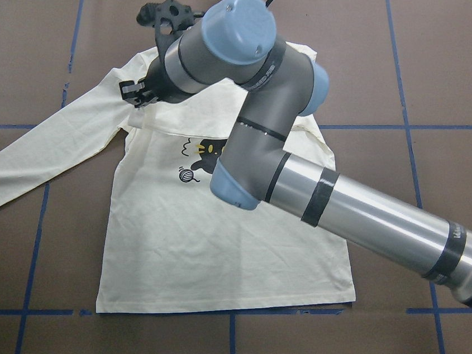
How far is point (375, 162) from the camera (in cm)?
86.9
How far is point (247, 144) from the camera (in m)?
0.509
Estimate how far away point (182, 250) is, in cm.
79.7
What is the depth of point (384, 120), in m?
0.907
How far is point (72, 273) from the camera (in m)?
0.781
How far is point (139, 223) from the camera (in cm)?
81.7
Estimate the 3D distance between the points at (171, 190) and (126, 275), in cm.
19.5
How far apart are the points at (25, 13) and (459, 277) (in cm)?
112.8
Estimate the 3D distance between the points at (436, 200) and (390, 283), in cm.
21.2
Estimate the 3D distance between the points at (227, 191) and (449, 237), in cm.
27.6
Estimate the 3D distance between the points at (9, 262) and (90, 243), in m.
0.163
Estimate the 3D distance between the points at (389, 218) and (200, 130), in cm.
47.5
